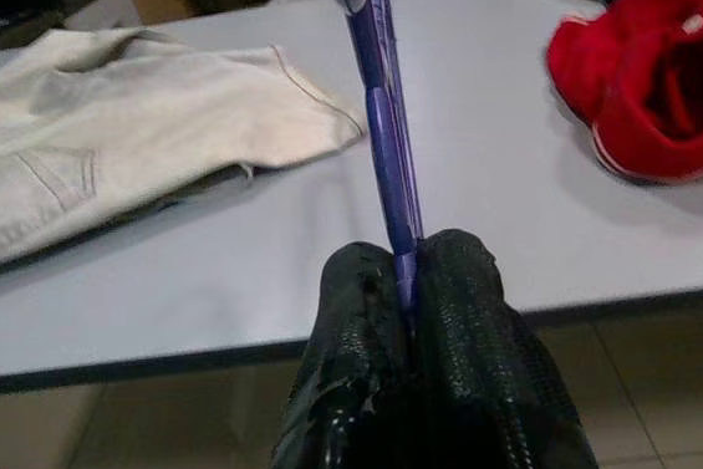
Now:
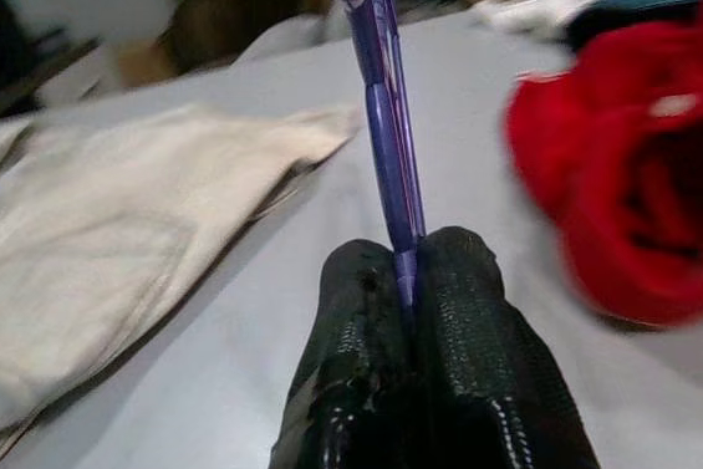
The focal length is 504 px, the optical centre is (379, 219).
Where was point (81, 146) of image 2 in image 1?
[172, 56]
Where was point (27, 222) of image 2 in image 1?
[149, 108]
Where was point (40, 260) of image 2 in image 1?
[175, 133]
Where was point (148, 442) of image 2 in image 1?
[297, 245]
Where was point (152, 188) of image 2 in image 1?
[250, 89]
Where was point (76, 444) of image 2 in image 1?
[242, 245]
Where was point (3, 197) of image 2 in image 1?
[117, 90]
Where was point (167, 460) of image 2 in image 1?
[315, 254]
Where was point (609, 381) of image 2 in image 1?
[629, 215]
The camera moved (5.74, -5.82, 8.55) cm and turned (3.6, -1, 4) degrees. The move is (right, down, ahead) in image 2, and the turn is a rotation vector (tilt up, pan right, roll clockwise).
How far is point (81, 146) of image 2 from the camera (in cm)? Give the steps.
Match in image 1: (172, 56)
Lens distortion: small
With the camera's turn undone = (172, 56) rotated by (-3.6, 1, -4) degrees = (176, 105)
Disparity in x = 176 - 81 = 95 px
Pixels from centre = 176 - 379 = -203 px
Depth = (focal length * move right - pixels from centre * move ahead) / disparity = (504 * 5.74 - (-203) * 8.55) / 95 = (2892.96 - (-1735.65)) / 95 = 4628.61 / 95 = 48.7 cm
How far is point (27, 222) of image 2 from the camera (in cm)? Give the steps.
Match in image 1: (149, 108)
Lens distortion: small
With the camera's turn undone = (149, 108) rotated by (-3.6, 1, -4) degrees = (156, 157)
Disparity in x = 156 - 27 = 129 px
Pixels from centre = 156 - 379 = -223 px
Depth = (focal length * move right - pixels from centre * move ahead) / disparity = (504 * 5.74 - (-223) * 8.55) / 129 = (2892.96 - (-1906.65)) / 129 = 4799.61 / 129 = 37.2 cm
